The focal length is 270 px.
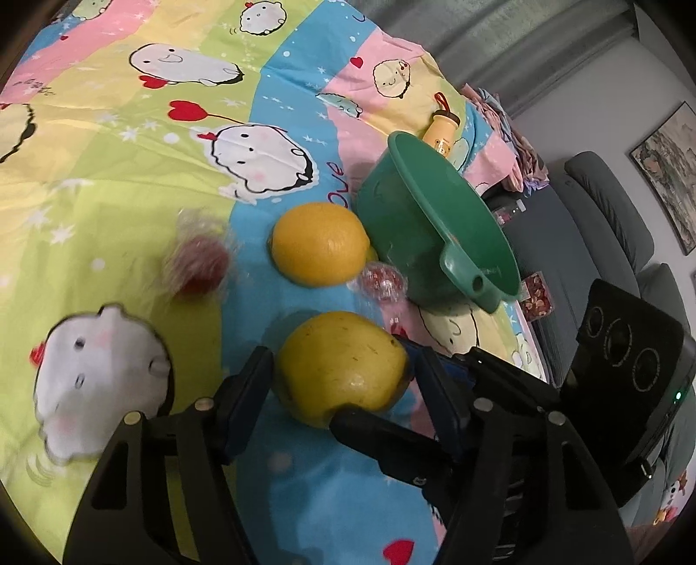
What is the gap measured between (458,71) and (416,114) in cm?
72.2

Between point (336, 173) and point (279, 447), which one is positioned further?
point (336, 173)

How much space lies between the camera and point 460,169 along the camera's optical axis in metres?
0.665

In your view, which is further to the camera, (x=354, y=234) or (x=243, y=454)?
(x=354, y=234)

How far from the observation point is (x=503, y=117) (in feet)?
2.002

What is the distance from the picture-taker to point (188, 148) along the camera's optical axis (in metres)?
0.152

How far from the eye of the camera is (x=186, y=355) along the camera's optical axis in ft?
0.331

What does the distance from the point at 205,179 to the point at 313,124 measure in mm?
203

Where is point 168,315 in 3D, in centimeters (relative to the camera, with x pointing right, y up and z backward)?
(-8.4, -1.5, -10.3)

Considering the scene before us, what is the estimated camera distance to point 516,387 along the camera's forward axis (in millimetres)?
135

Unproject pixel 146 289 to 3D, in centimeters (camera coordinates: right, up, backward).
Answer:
(-9.6, -0.2, -10.1)

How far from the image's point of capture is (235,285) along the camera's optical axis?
0.442 ft

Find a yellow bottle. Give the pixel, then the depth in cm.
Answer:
(444, 126), 47.6 cm

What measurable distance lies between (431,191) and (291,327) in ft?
0.888

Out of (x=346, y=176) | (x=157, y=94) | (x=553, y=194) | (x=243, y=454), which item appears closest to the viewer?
(x=243, y=454)

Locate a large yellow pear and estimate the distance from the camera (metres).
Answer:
[344,365], 0.096 metres

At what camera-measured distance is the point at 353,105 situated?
43.9 centimetres

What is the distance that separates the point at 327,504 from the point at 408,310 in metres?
0.165

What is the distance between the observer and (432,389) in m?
0.092

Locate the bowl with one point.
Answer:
[435, 209]

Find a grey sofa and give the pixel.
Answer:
(609, 209)
